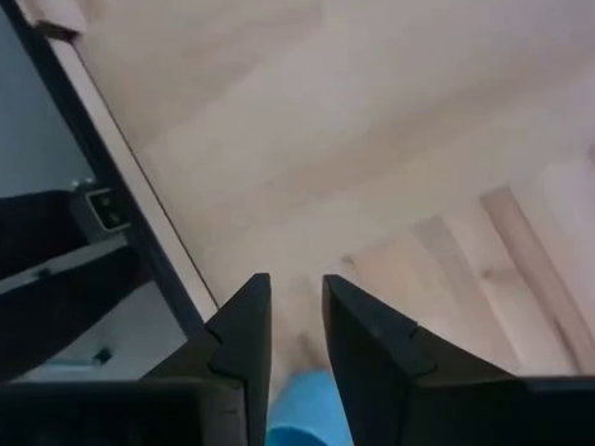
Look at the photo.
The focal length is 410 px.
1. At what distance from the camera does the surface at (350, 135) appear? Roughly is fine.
0.23 m
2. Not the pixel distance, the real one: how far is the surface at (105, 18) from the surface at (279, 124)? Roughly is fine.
0.13 m
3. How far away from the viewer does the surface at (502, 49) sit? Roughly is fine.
0.20 m
